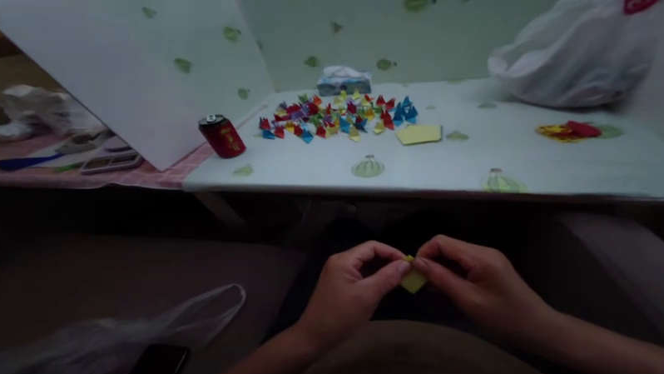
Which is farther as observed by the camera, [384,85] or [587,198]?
[384,85]

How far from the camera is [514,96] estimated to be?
59.0 centimetres

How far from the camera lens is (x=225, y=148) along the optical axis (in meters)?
0.57

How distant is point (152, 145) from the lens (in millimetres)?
560

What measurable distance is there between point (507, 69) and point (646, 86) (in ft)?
0.79

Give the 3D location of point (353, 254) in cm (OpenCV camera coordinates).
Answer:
(2.1, 8.5, 26.6)

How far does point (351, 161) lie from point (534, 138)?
1.177 ft

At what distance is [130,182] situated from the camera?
0.57 m

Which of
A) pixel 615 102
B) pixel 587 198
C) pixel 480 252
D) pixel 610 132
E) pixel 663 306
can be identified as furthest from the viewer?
pixel 615 102

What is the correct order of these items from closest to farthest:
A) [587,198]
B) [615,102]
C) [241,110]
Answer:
[587,198] → [615,102] → [241,110]

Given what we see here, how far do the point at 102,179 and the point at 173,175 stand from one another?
194 mm

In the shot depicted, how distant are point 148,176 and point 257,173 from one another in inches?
9.97

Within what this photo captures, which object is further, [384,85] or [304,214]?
[304,214]

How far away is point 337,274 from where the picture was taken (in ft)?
0.84

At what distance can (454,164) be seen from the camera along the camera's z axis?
17.97 inches

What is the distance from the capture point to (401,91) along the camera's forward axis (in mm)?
730

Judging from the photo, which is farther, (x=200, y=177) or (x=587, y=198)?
(x=200, y=177)

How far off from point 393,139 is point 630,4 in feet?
1.76

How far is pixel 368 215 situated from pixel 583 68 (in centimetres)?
90.0

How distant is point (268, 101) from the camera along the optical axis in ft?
2.82

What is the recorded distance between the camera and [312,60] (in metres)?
0.80

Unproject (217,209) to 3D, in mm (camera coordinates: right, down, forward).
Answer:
(-324, 79, 772)

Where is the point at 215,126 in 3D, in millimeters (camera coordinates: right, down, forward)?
(-243, -168, 532)
